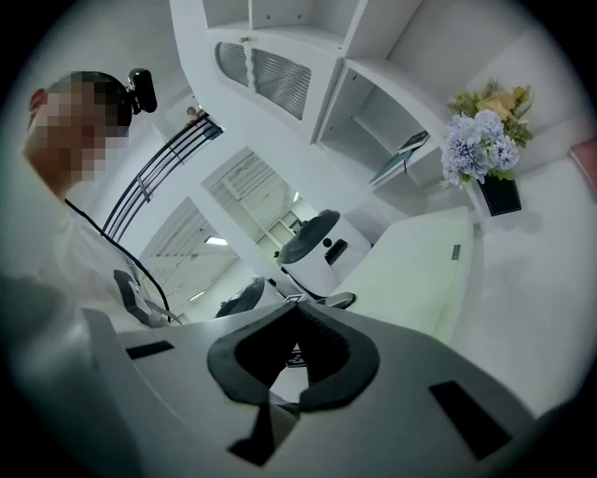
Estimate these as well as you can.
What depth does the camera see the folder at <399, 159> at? It's roughly 11 in from the lens.
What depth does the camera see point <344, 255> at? It's roughly 32 in from the lens.
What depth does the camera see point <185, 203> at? It's roughly 59 in from the lens.
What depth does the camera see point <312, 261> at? It's roughly 31 in from the lens.
